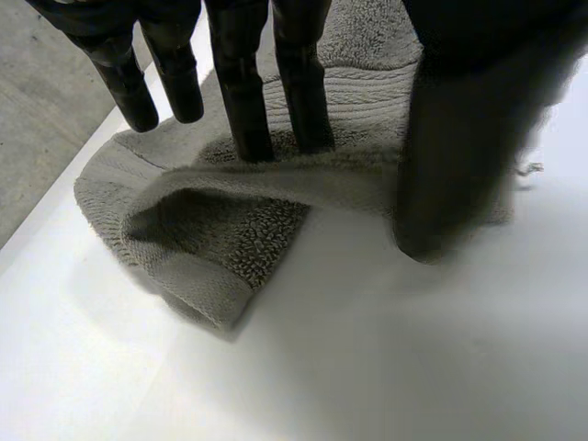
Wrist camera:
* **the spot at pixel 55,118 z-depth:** 0.606 metres.
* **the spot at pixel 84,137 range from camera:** 0.638 metres.
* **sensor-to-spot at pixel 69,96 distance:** 0.624 metres.
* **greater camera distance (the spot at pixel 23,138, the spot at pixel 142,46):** The spot at pixel 142,46.
